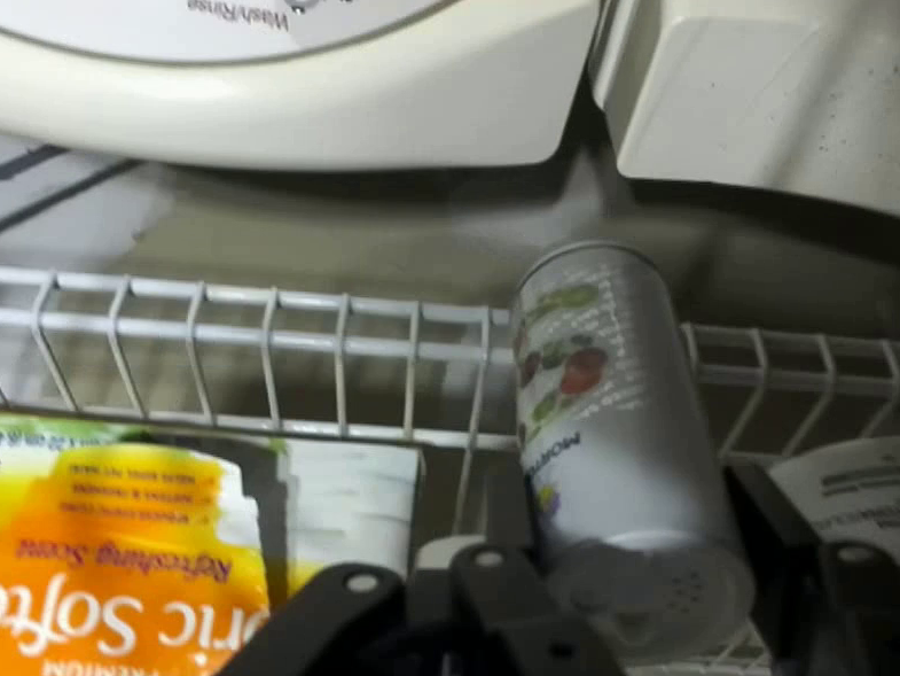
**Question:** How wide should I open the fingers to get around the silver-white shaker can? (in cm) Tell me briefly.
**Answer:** I'd estimate 3.7 centimeters.

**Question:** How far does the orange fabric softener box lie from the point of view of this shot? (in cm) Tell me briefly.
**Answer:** It's roughly 24.8 centimeters from the lens.

